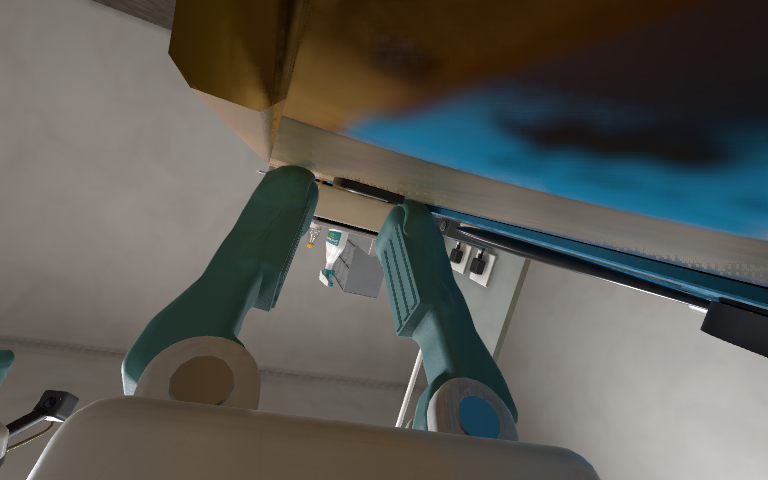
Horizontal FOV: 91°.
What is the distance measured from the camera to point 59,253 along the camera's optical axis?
2886 mm

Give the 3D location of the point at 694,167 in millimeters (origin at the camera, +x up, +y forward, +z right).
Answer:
(13, 65, 54)

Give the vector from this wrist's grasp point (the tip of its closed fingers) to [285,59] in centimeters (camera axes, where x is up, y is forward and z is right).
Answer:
(3.7, -2.8, -1.3)

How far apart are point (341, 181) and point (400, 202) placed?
0.054 feet

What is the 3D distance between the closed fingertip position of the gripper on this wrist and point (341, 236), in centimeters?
138.4

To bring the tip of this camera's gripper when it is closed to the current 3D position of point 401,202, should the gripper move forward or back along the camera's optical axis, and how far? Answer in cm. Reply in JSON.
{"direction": "back", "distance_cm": 2.2}

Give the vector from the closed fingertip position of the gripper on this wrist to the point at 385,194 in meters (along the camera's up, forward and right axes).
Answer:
(0.003, -0.024, 0.012)

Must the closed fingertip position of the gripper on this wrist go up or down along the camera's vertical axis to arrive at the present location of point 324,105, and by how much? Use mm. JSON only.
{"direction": "up", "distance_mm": 29}

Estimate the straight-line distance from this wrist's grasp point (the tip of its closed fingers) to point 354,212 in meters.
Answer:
0.565

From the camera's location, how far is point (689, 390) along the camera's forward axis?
2234 mm

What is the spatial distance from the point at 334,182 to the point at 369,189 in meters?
0.022

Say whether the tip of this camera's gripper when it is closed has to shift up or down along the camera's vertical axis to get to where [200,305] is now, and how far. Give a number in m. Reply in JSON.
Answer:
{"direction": "down", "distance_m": 0.021}

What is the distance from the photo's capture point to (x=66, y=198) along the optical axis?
283.4 cm

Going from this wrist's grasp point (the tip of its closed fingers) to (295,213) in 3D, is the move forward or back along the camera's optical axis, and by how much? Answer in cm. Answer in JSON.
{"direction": "back", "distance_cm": 2.3}

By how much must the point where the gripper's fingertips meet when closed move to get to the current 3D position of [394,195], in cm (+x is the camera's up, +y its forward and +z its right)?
(0.3, -2.3, 1.4)

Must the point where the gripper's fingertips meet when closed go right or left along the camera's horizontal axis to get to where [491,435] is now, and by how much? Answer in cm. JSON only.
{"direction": "right", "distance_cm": 3.1}

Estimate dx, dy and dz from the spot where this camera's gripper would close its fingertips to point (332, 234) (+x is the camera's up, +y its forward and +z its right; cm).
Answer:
(1.4, 139.9, -19.7)

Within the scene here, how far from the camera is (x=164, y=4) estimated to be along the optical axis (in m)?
2.307

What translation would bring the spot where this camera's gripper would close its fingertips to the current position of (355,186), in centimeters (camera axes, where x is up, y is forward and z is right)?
(0.5, -2.6, 0.4)
